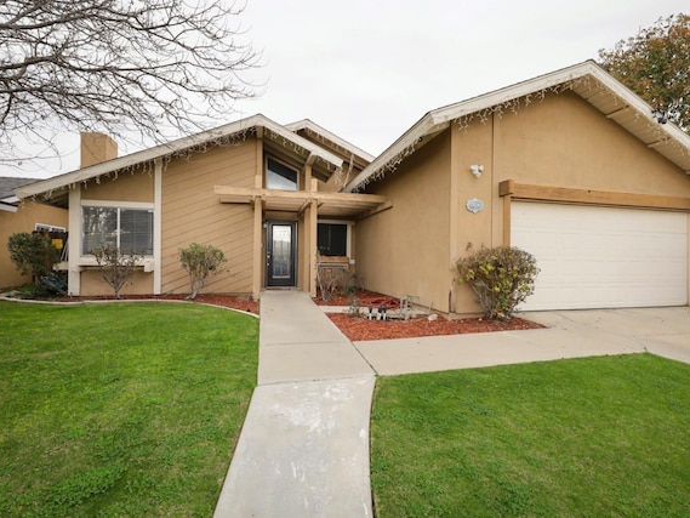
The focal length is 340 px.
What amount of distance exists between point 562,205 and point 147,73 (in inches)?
311

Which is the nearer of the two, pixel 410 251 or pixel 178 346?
pixel 178 346

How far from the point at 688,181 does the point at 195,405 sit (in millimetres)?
11409

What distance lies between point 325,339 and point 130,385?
2.52 m

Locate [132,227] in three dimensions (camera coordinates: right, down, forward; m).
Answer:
(-5.65, -0.85, 9.45)

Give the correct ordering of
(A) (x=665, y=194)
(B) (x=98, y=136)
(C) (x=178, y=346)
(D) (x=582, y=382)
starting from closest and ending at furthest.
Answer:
1. (D) (x=582, y=382)
2. (C) (x=178, y=346)
3. (A) (x=665, y=194)
4. (B) (x=98, y=136)

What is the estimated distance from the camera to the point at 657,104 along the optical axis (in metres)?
14.4

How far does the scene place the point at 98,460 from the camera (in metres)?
2.34

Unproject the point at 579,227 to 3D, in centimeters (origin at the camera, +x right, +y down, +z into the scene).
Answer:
(529, -71, 747)

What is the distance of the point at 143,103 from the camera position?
4.59 m

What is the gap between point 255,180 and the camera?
9.27 m

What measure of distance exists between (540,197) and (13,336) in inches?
371

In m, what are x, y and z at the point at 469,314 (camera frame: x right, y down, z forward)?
(2.51, 1.11, 6.71)

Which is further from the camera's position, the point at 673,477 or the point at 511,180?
the point at 511,180

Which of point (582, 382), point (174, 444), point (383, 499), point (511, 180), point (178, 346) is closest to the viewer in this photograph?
point (383, 499)

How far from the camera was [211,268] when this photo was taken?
8.76 m

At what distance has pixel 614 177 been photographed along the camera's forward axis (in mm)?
7565

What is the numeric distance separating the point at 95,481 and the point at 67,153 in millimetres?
4397

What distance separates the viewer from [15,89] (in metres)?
4.20

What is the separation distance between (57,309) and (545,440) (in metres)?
9.01

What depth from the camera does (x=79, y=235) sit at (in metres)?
9.14

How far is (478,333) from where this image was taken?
5679 millimetres
